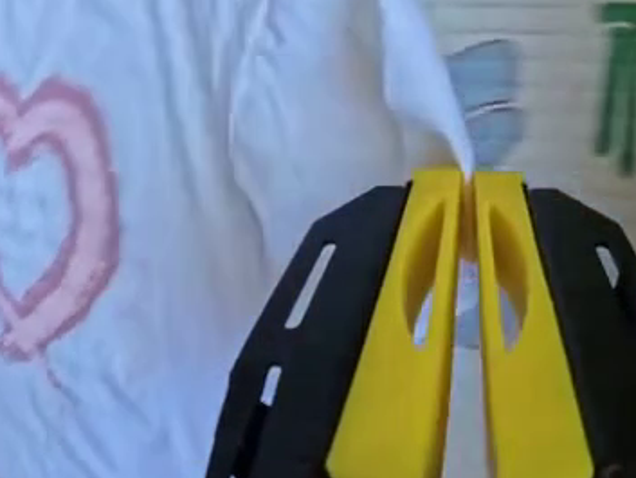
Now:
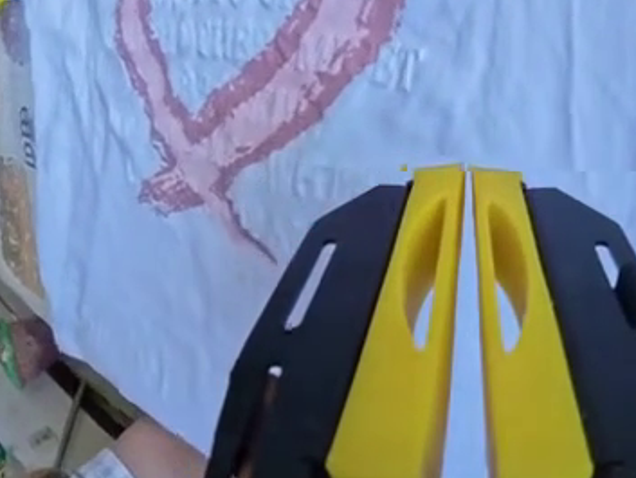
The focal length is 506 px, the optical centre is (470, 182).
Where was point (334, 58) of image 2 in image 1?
[89, 279]
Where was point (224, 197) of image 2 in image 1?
[42, 358]
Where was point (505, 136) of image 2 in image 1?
[181, 343]
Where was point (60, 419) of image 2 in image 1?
out of view
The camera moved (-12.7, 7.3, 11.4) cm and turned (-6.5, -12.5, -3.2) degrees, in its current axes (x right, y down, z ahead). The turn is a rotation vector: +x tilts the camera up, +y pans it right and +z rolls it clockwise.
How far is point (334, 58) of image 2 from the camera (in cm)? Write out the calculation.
Same point in image 1: (89, 279)
Lens distortion: too large to triangulate
Depth ~ 21.4 cm
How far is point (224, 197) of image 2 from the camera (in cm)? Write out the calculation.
Same point in image 1: (42, 358)
Lens distortion: too large to triangulate
Depth ~ 26.0 cm
